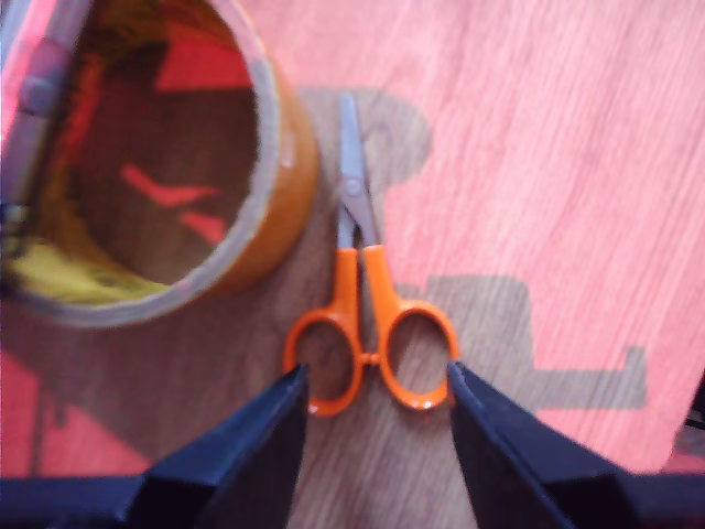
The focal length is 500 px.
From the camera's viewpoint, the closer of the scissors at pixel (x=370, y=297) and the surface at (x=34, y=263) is the surface at (x=34, y=263).
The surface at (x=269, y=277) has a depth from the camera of 159 mm.
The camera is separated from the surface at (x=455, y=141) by 152 mm.
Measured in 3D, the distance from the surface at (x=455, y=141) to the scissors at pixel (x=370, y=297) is 54 mm.
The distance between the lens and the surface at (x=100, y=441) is 168 mm.
